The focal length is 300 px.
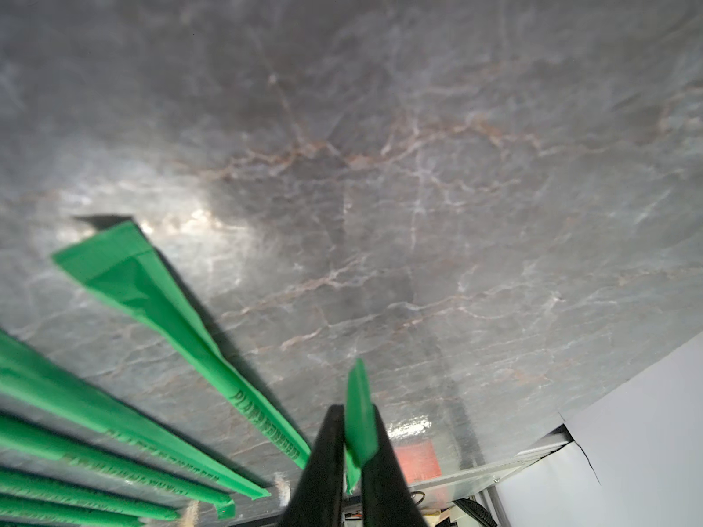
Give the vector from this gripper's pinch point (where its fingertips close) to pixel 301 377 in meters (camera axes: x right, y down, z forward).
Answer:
(-0.019, -0.008, 0.018)

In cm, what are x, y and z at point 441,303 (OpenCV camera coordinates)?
(2.9, 1.2, 9.7)

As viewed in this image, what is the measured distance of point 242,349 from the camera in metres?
0.094

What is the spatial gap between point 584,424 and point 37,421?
18.54 inches

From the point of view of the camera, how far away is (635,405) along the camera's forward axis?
0.946 feet

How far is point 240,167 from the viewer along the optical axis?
0.175ft

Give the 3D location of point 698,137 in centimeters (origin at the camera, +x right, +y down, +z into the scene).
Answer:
(8.1, -2.7, 6.9)

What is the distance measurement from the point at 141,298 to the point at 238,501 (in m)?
0.252

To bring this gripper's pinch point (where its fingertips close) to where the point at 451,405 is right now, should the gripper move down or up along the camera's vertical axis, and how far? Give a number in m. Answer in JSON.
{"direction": "down", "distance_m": 0.028}

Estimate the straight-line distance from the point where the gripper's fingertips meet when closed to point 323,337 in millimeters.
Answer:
27

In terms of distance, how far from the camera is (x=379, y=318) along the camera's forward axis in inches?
3.80

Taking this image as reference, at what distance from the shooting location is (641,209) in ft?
0.272

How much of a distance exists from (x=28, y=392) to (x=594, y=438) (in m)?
0.473

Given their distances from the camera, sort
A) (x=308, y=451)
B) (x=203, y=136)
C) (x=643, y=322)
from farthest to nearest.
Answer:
1. (x=643, y=322)
2. (x=308, y=451)
3. (x=203, y=136)

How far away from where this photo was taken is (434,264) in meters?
0.083

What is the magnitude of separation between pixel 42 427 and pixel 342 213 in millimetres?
132

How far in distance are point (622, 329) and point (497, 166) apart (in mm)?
136

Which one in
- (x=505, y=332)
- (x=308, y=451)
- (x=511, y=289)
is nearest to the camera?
(x=308, y=451)

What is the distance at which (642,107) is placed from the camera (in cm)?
6.0

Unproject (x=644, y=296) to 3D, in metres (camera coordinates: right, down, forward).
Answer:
(0.120, 0.012, 0.122)

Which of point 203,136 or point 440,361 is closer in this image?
point 203,136

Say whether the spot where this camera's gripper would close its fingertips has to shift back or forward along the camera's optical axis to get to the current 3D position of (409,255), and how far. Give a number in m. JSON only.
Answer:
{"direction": "back", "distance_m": 0.018}

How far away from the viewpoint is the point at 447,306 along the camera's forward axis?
0.325 ft

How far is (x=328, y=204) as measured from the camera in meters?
0.062

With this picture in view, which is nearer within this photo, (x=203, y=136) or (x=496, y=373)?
(x=203, y=136)

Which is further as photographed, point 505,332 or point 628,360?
point 628,360
